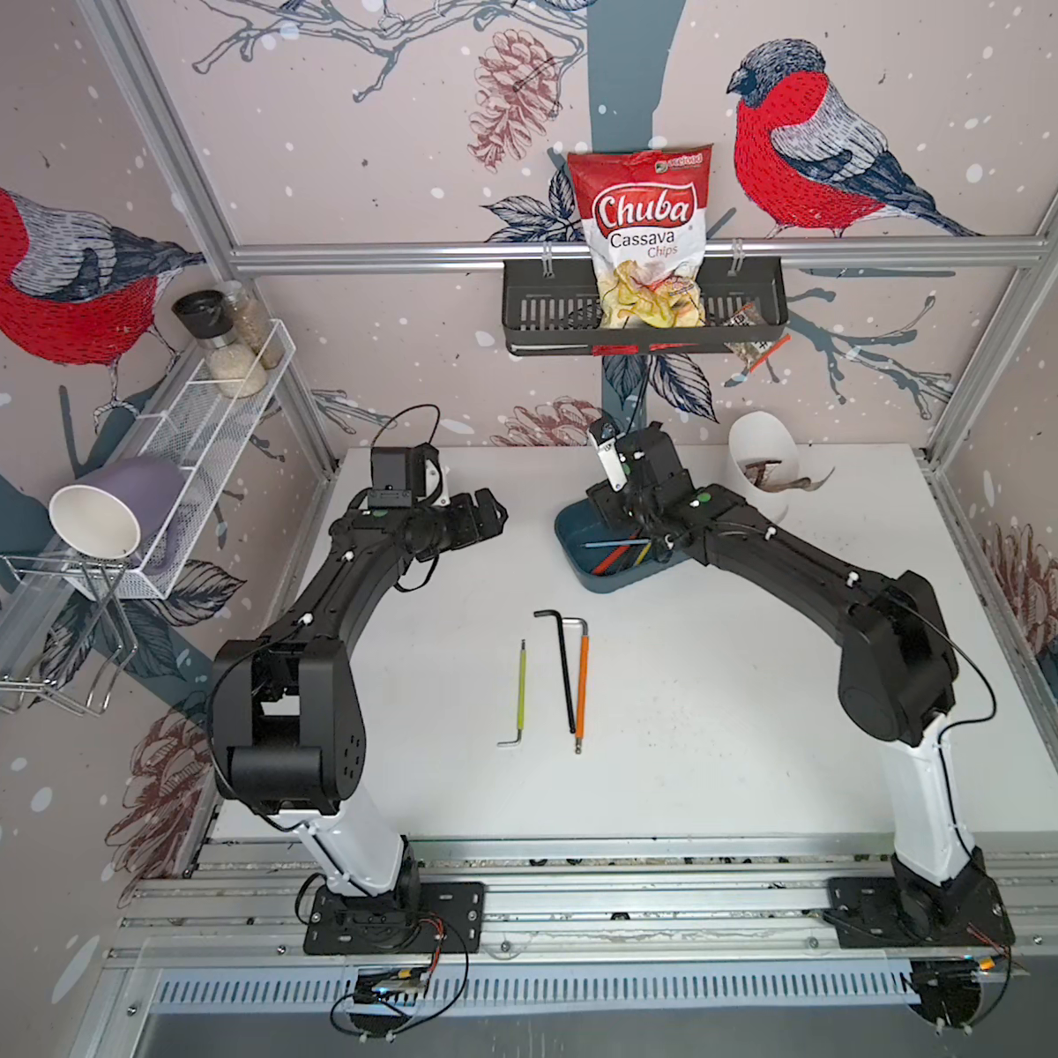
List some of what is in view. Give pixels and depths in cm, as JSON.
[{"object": "green hex key", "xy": [524, 659], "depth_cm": 96.4}]
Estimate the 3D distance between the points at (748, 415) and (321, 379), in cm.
75.3
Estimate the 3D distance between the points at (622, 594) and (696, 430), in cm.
39.6
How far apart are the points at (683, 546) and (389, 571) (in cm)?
30.5
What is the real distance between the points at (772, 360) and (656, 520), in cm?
57.9
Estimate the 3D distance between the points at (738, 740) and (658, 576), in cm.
28.5
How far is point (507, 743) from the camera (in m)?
0.880
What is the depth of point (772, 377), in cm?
118.2
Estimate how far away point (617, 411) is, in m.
1.218
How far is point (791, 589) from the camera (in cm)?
59.8
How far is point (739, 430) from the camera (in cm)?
104.7
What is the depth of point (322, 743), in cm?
47.4
